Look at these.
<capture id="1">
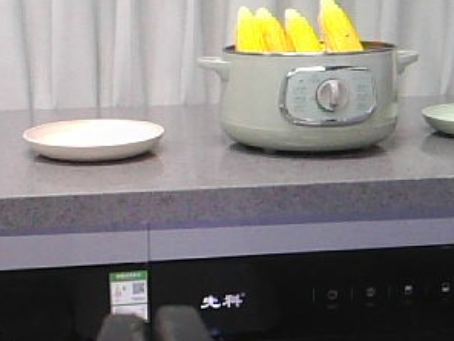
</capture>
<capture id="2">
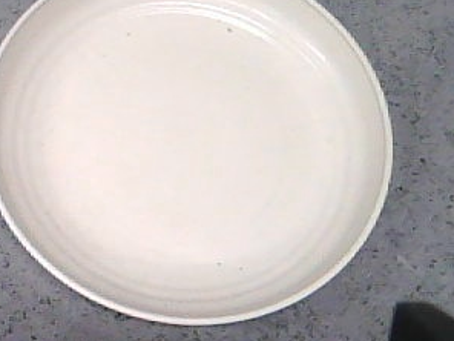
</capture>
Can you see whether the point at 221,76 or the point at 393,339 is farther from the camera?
point at 221,76
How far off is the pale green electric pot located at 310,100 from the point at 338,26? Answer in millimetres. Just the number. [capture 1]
204
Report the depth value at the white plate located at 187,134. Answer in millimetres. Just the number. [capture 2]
377
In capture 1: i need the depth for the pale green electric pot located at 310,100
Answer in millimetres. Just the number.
966
